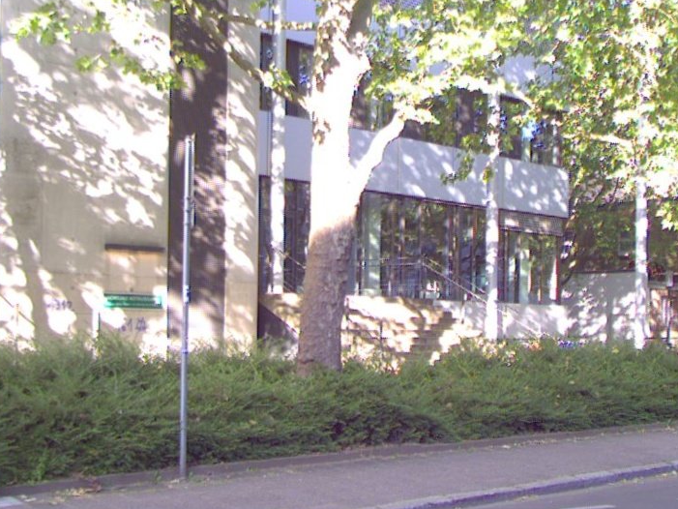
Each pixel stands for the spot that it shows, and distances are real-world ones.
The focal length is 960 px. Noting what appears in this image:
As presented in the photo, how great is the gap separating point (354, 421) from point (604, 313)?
35.4 m

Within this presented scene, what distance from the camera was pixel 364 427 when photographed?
1100 centimetres

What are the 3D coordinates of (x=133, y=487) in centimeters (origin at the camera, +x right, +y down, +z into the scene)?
(-188, 204, 858)

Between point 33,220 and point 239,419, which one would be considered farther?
point 33,220

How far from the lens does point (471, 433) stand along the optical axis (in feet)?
40.4

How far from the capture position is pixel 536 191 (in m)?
33.9

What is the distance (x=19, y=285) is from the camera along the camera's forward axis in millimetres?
16578

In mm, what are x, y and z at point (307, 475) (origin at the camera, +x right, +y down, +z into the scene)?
(-327, 2129, 9473)

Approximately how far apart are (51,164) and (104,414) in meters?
9.04

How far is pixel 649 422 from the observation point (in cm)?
1475

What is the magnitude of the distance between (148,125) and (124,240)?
7.21ft

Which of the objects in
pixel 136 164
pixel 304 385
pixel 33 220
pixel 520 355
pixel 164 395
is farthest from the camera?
pixel 136 164

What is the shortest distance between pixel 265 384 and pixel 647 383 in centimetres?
756

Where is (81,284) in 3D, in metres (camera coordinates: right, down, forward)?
(-4.68, 0.53, 17.31)

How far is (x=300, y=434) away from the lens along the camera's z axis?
10418 mm

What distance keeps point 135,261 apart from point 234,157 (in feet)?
10.2

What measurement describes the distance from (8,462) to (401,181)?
2212 centimetres

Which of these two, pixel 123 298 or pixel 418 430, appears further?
pixel 123 298

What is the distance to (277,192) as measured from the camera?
2160 centimetres

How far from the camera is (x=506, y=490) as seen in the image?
9397mm

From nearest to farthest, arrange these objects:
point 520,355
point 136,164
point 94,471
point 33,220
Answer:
1. point 94,471
2. point 520,355
3. point 33,220
4. point 136,164

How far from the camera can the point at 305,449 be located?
34.1 ft

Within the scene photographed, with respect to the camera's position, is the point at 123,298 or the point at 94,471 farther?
the point at 123,298
